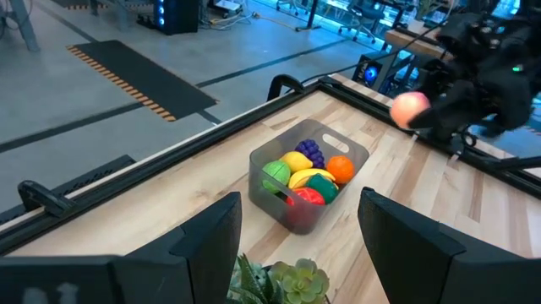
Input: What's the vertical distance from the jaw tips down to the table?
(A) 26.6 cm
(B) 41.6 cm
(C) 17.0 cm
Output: A
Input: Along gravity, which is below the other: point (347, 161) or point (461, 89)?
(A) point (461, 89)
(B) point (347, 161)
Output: B
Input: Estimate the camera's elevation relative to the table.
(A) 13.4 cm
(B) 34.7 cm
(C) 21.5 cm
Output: B
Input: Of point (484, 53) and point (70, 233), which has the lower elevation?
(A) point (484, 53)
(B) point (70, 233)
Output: B
